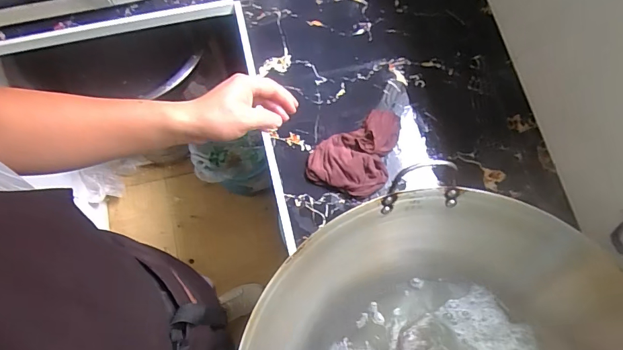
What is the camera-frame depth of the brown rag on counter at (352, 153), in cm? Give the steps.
Opposite edges: (310, 151), (391, 151)
Actual size across the view ~ 14.8 cm
Size in pixels = 391 - 310 = 81 px
Focal length ~ 400 px
Distance from the camera = focal length * actual size / size in pixels = 400 * 14.8 / 81 = 73.1 cm
